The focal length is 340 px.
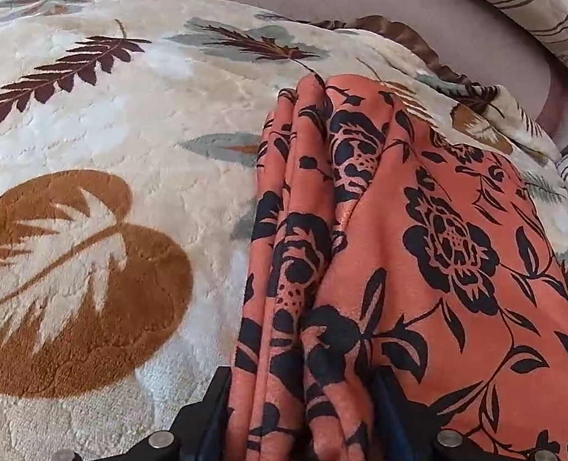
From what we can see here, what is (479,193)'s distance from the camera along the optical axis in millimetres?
199

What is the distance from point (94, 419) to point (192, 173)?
5.03 inches

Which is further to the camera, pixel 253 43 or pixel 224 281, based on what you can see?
pixel 253 43

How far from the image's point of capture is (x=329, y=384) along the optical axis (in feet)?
0.271

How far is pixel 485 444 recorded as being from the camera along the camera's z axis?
90mm

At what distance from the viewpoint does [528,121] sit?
46.0 cm

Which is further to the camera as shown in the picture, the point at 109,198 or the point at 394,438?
the point at 109,198

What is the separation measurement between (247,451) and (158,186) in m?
0.130

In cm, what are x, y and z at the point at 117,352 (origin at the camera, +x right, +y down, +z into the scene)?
(-6.3, 4.3, 11.0)

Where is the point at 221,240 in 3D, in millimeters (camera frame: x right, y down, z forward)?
(-29, 4, 158)

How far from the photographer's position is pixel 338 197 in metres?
0.144

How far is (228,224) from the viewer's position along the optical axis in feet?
0.541

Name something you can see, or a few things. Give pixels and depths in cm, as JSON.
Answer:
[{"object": "leaf-print blanket", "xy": [55, 129], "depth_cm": 16.2}]

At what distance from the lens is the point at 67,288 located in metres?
0.117

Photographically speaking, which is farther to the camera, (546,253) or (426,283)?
(546,253)

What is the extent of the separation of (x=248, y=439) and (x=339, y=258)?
68 millimetres

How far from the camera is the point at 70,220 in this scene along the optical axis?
13.6 cm

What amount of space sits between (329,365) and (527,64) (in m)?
0.665
